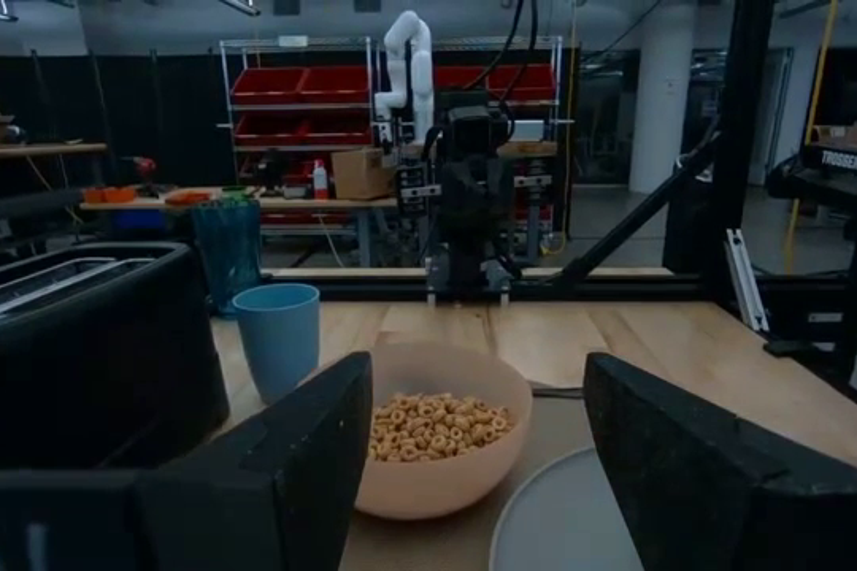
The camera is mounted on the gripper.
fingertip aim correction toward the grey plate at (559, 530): Right: 65 mm; down: 200 mm.
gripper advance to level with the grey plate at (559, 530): 159 mm.
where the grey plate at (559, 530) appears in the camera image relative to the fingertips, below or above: Below.
